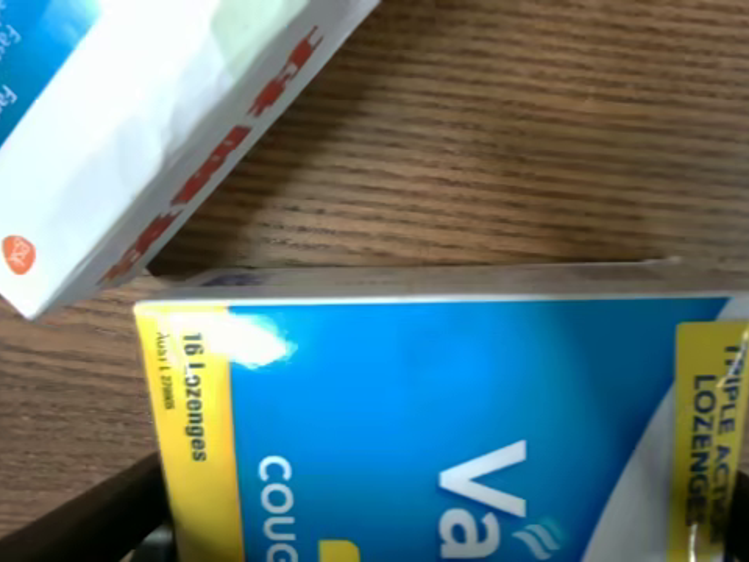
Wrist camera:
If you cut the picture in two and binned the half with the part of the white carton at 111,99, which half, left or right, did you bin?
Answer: left
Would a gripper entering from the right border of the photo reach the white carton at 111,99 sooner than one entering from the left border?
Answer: no
